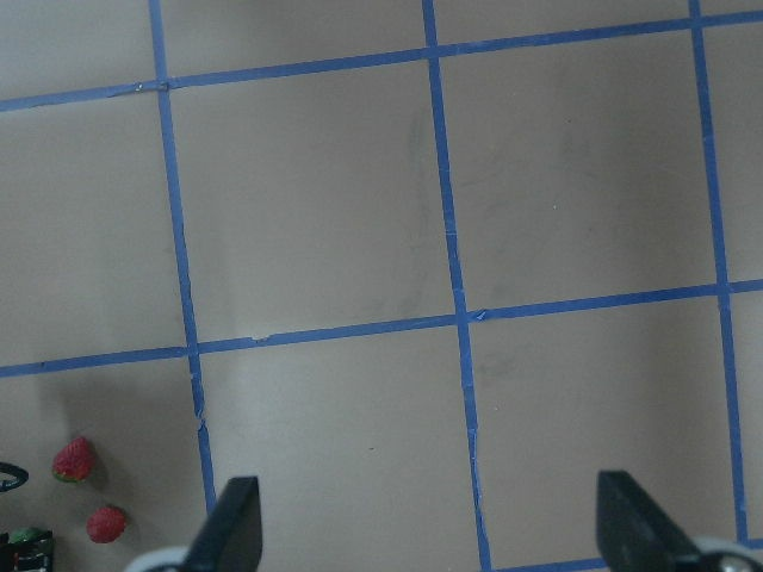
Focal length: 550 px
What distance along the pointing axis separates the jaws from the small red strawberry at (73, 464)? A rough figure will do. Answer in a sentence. For the fingertips to be even with the small red strawberry at (73, 464), the arm must advance 30 centimetres.
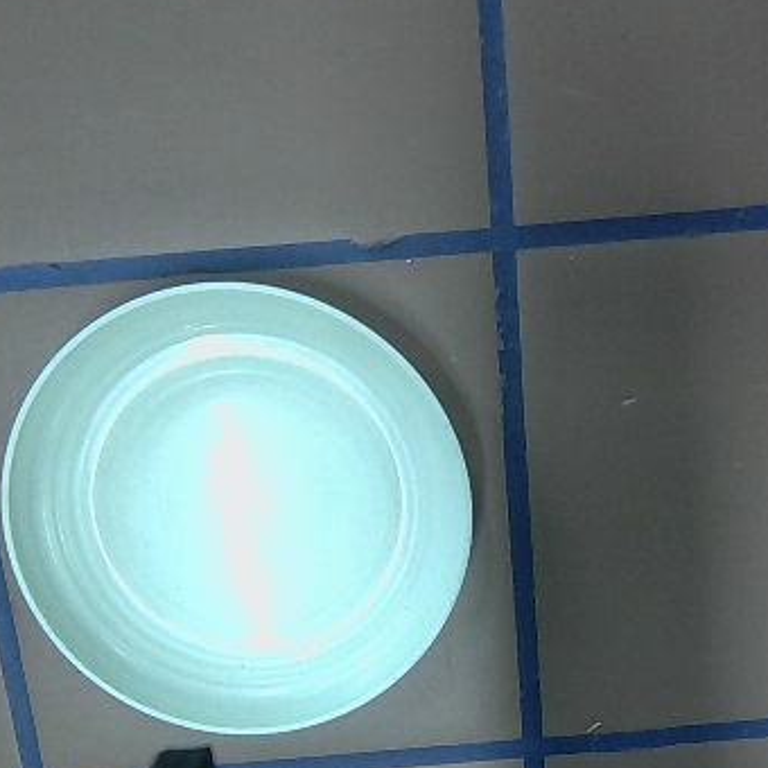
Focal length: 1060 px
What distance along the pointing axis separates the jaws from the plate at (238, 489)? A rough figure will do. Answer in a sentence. For the fingertips to be even with the plate at (238, 489), the arm must advance 30 centimetres.
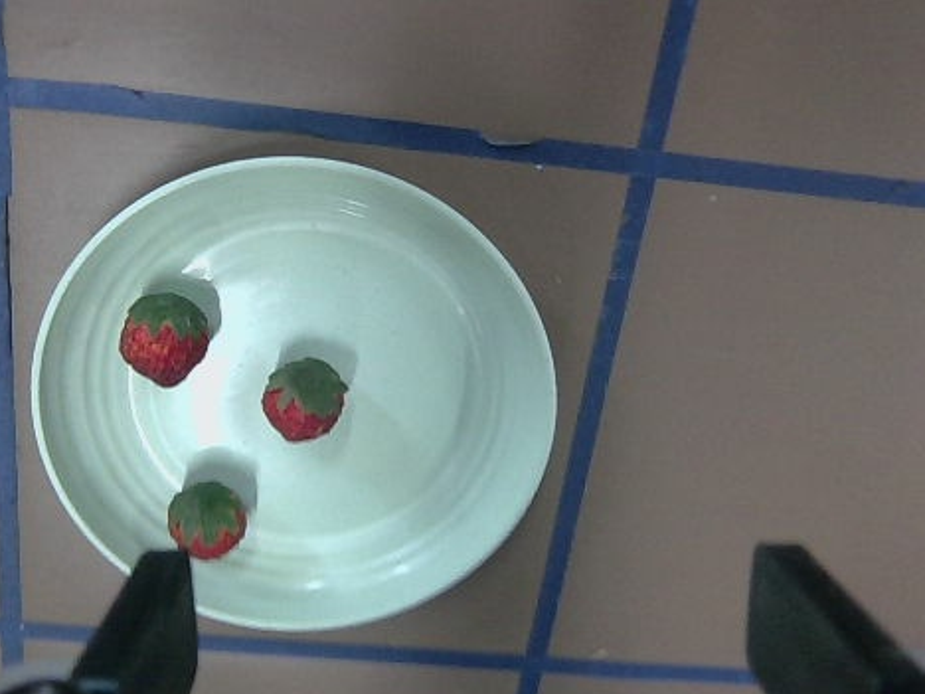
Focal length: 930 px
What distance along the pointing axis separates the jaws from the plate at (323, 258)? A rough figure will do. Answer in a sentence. For the fingertips to be even with the plate at (323, 258), the arm must advance 20 centimetres.
